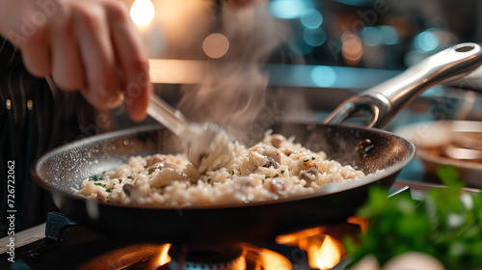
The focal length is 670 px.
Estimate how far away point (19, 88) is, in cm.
67.3
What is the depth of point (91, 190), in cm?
53.0
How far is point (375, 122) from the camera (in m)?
0.590
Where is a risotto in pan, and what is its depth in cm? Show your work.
Position in the image: (222, 183)
Edge pixels: (77, 192), (361, 172)
Apparent size = √((361 − 77)² + (192 − 172)²) = 285 px
Physical size ≈ 22.4 cm
Depth = focal length × physical size ÷ apparent size = 670 × 22.4 ÷ 285 = 52.7 cm
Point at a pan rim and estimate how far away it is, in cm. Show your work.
Position in the image: (221, 206)
Edge pixels: (33, 172), (415, 154)
Apparent size = √((415 − 33)² + (172 − 154)²) = 382 px
Physical size ≈ 25.6 cm
Depth = focal length × physical size ÷ apparent size = 670 × 25.6 ÷ 382 = 44.9 cm
